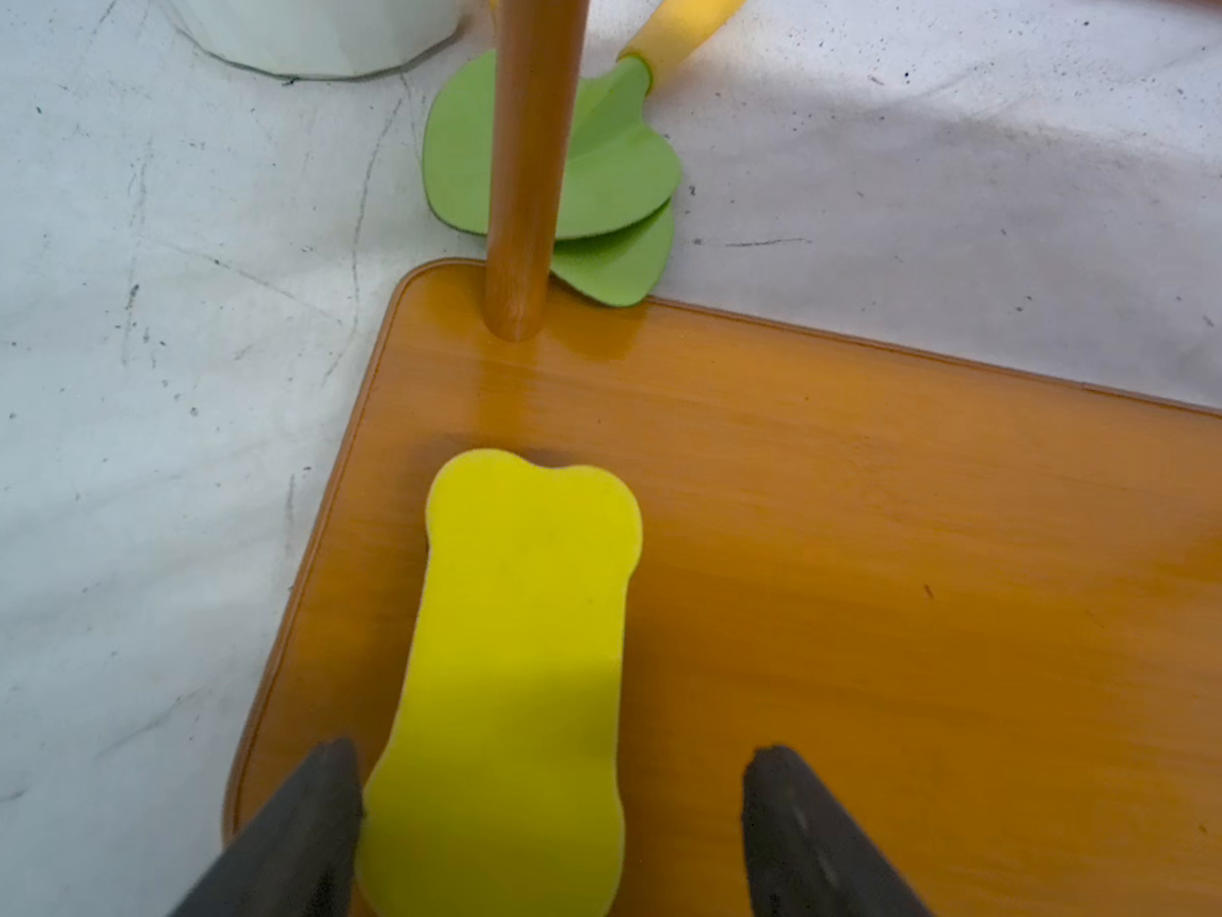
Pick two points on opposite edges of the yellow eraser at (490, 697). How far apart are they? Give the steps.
True size ≈ 3.4 cm
Endpoints: (403, 685), (617, 715)
Size in the image = sqrt((617 - 403)^2 + (715 - 685)^2) = 216 px
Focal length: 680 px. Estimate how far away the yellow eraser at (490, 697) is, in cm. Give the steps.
Depth = focal length * true size / size in the image = 680 * 3.4 / 216 = 10.7 cm
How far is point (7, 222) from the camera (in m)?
0.182
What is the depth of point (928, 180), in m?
0.244
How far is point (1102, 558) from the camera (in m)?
0.161
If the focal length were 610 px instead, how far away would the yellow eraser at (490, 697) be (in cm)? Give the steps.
Depth = focal length * true size / size in the image = 610 * 3.4 / 216 = 9.6 cm
